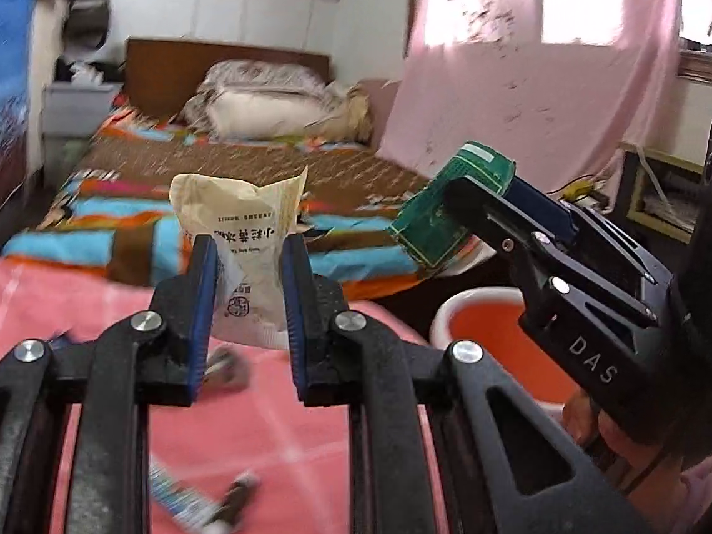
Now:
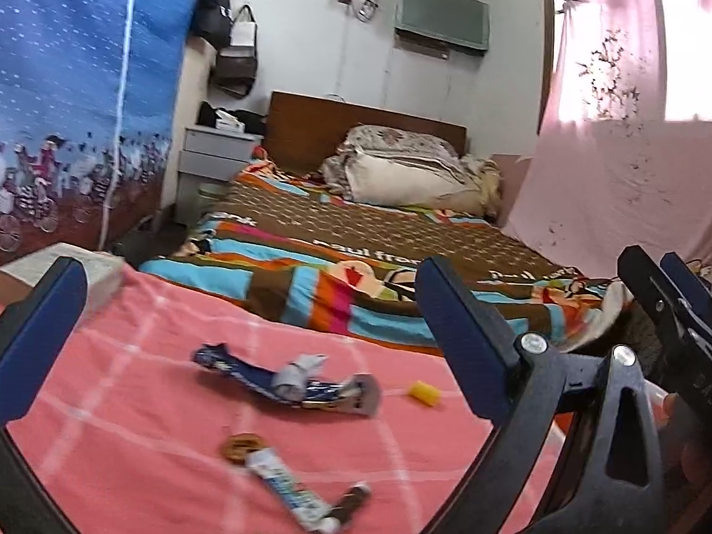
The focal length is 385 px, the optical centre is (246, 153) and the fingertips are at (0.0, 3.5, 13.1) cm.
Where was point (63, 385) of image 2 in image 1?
out of view
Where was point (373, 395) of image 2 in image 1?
[243, 364]
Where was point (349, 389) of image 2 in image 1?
[215, 363]
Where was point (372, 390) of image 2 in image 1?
[241, 360]
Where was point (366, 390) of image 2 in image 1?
[235, 360]
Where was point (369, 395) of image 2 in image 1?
[239, 365]
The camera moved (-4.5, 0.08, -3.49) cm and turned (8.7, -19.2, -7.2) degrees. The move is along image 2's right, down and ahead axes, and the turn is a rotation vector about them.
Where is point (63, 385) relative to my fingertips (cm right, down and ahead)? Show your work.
Same point in image 1: out of view, so can't triangulate
Estimated depth: about 21.4 cm
Right of the camera: about -13.0 cm
Down from the camera: about 16.5 cm
From the fingertips = (right, down, depth) - fingertips = (-13.0, 16.5, 21.4) - (0.0, 3.5, 13.1) = (-13.0, 13.0, 8.3) cm
Would the fingertips close on that exact spot? no
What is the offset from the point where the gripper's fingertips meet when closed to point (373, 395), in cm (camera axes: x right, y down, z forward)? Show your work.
Same point in image 1: (243, 364)
Lens distortion: too large to triangulate
Estimated depth: about 24.1 cm
Right of the camera: about 9.8 cm
Down from the camera: about 18.5 cm
From the fingertips = (right, down, depth) - fingertips = (9.8, 18.5, 24.1) - (0.0, 3.5, 13.1) = (9.8, 15.0, 11.0) cm
Would the fingertips close on that exact spot? no
